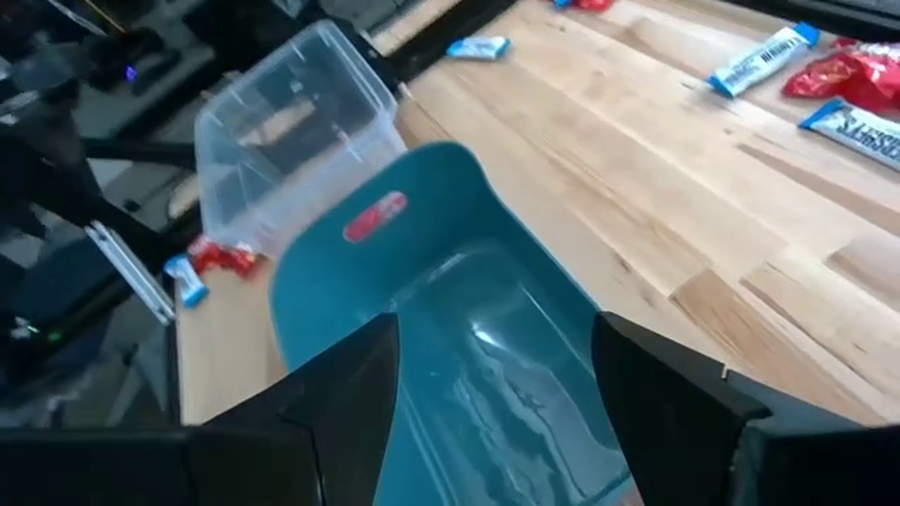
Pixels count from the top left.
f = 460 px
In tool terms, how much left/right and up/down until the tool tip points at the blue-and-white packet located at (764, 61)? (Unit: mm) Digits only. Count right and down as positive.
=> [256, -75]
In tool terms, how much left/right and up/down until the tool tip points at the red candy packet located at (854, 75)? (Unit: mm) Digits only. Positive means right and down.
=> [297, -62]
Still short of the red candy packet located at (854, 75) after the jaws advance 200 mm straight ahead? (Y/N)
=> Y
